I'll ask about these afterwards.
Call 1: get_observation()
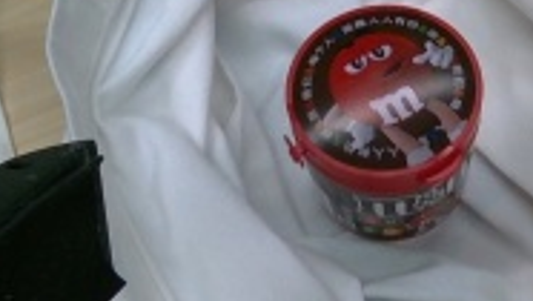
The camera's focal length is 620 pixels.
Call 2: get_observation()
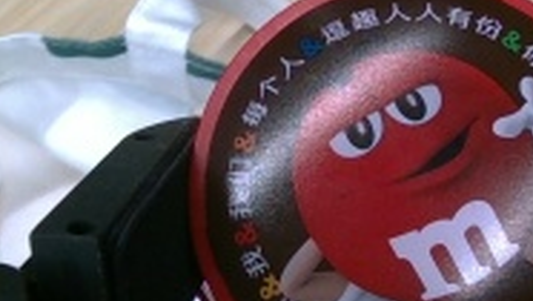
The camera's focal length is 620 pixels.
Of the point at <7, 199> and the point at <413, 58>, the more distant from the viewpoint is the point at <7, 199>.
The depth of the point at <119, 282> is 74mm.
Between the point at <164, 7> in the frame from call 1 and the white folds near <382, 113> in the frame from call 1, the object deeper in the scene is the point at <164, 7> in the frame from call 1.
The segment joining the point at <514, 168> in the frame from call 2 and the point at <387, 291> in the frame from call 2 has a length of 25mm.
